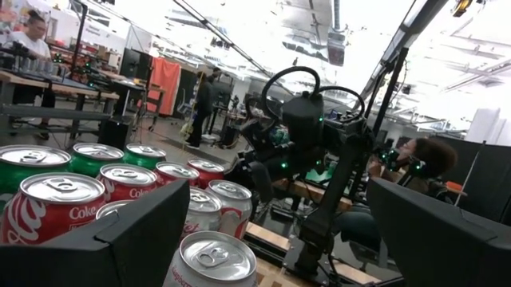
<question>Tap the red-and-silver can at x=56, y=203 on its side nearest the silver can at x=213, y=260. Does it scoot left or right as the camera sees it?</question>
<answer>Left</answer>
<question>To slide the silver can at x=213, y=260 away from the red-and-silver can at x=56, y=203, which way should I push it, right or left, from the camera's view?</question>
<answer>Right</answer>
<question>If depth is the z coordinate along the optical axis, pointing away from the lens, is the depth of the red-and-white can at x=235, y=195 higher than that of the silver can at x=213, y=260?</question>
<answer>Yes</answer>
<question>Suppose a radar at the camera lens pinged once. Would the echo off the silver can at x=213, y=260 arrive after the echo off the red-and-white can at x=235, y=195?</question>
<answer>No</answer>
